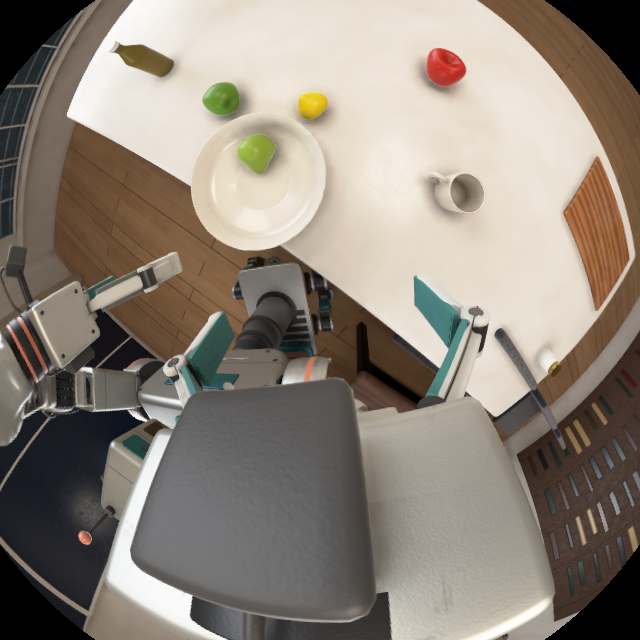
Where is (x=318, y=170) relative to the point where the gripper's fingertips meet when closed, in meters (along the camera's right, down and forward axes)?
(-0.002, -0.306, 0.257)

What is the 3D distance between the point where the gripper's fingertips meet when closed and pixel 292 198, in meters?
0.425

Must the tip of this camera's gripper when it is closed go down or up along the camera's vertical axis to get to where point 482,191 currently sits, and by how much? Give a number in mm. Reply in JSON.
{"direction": "up", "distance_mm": 258}

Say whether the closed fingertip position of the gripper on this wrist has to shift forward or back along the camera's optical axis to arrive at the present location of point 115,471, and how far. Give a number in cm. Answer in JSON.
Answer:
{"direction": "forward", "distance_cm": 3.5}

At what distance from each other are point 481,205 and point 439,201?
0.104 meters

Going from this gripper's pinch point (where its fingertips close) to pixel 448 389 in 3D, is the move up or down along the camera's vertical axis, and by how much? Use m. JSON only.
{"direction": "down", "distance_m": 0.035}

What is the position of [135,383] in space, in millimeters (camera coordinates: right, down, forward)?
(-504, 173, 490)

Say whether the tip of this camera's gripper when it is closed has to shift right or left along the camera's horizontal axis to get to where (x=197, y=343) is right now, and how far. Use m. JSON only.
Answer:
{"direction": "left", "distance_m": 0.077}

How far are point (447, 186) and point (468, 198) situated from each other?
0.342ft

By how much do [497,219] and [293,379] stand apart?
0.629 m

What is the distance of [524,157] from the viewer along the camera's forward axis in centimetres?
34.4

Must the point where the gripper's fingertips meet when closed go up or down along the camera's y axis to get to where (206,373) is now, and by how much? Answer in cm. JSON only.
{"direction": "down", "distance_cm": 4.3}

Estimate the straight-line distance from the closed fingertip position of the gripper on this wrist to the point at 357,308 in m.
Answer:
1.484

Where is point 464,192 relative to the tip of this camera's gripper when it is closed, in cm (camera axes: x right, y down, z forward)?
(34.7, -29.5, 26.0)

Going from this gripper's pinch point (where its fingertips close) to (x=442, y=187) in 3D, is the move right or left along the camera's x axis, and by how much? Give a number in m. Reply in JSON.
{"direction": "right", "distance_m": 0.261}

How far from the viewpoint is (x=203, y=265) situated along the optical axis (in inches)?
63.21

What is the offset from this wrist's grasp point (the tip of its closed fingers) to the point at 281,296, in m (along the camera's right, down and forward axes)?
(-0.168, -0.094, 0.852)

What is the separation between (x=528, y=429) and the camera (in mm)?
2047

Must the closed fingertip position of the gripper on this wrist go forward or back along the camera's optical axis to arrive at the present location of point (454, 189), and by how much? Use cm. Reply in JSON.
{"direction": "forward", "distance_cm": 26.2}

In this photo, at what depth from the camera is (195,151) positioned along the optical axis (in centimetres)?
45.3
